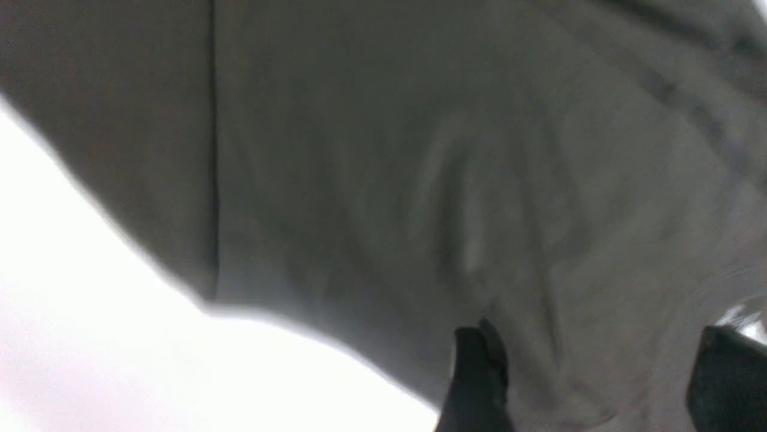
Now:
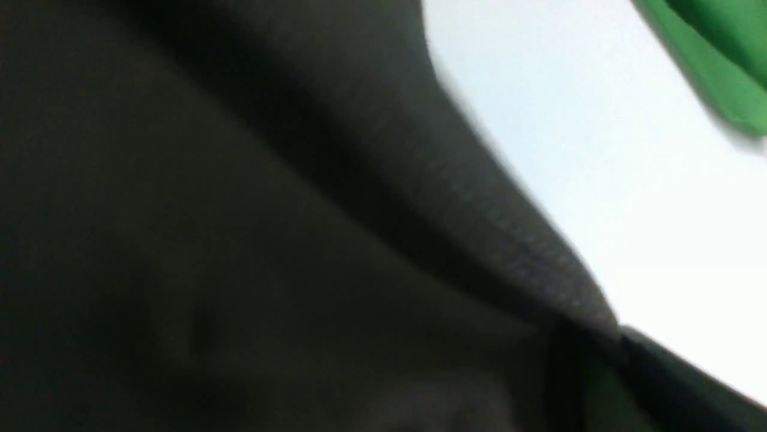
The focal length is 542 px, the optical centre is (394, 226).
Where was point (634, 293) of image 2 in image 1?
out of view
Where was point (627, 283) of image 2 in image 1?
out of view
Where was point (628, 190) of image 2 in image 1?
out of view
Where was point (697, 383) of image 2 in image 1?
on the gripper
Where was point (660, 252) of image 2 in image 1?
out of view
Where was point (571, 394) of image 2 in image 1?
on the gripper
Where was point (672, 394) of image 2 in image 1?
on the gripper
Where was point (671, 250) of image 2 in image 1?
out of view
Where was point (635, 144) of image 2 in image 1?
out of view
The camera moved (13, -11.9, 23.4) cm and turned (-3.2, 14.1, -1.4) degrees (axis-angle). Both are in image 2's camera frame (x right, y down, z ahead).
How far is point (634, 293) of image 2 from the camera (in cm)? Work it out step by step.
In image 1: out of view, so can't triangulate
Estimated depth ≈ 23.3 cm
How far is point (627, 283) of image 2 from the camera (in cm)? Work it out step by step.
In image 1: out of view, so can't triangulate
Estimated depth ≈ 23.2 cm
